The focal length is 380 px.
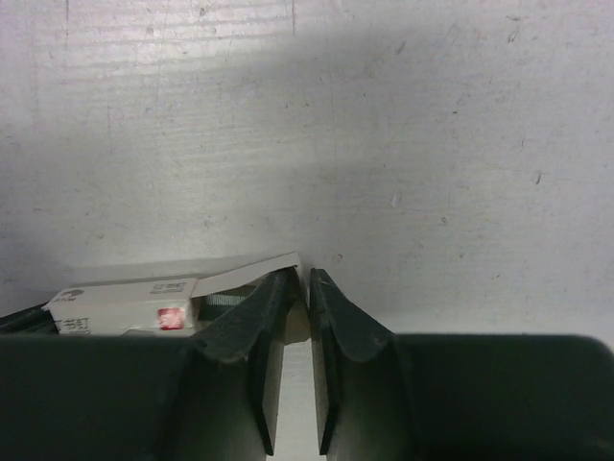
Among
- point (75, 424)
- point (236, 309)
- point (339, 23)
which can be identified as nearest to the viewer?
point (75, 424)

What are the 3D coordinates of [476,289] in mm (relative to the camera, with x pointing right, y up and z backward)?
(72, -25, -158)

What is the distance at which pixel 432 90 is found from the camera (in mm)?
127

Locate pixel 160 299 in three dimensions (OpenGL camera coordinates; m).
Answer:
(-0.052, -0.025, -0.135)

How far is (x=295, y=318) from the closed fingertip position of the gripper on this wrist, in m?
0.018

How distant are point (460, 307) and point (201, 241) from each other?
11.1 cm

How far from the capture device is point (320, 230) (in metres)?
0.144

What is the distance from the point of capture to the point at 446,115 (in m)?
0.130

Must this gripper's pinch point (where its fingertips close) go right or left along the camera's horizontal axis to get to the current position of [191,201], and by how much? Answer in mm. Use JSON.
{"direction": "left", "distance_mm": 39}

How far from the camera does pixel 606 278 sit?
0.158 m

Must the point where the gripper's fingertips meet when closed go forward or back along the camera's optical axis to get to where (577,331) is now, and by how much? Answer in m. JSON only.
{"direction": "forward", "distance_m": 0.019}

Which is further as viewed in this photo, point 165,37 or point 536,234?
point 536,234

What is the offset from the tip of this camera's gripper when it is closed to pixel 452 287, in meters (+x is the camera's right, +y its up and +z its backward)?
(0.064, -0.006, -0.007)

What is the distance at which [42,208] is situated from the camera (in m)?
0.136

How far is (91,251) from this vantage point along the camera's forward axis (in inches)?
5.65

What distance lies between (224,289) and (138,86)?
0.075 metres

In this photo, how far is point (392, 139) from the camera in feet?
0.435

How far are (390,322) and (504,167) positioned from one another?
76 millimetres

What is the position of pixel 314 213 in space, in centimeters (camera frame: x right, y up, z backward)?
(0.3, 0.6, -14.2)

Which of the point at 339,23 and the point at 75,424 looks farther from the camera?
the point at 339,23

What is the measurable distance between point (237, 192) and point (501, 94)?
98 mm

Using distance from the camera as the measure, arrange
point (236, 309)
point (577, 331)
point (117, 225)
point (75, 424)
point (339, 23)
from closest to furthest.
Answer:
point (75, 424), point (236, 309), point (339, 23), point (117, 225), point (577, 331)

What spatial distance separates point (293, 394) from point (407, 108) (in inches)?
5.25

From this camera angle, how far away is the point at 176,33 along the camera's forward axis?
4.60 inches

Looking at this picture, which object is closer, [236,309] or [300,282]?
[236,309]

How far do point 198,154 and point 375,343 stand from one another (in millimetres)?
90

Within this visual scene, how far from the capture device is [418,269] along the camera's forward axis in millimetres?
153
